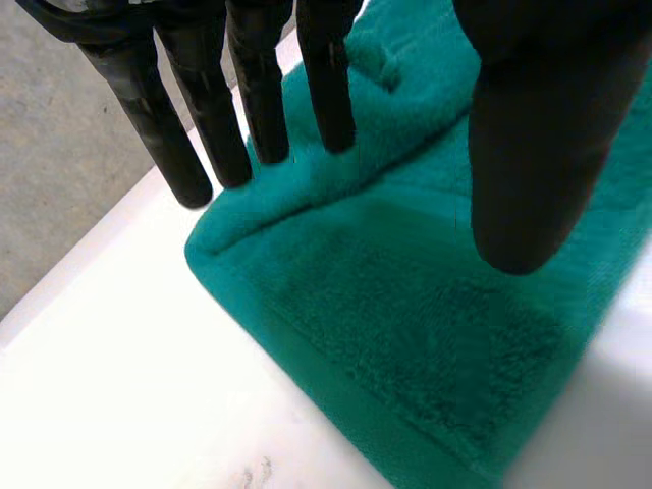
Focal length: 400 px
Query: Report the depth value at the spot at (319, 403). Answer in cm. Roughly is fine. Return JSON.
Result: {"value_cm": 15}
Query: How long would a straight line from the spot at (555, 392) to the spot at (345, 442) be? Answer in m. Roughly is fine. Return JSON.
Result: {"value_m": 0.07}
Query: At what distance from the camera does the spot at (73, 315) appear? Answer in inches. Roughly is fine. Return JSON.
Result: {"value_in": 15}
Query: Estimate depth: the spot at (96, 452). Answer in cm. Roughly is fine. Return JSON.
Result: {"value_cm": 21}
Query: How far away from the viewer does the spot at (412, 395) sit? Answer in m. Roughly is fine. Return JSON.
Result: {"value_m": 0.13}
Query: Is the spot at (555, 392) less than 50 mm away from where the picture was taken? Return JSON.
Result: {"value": false}
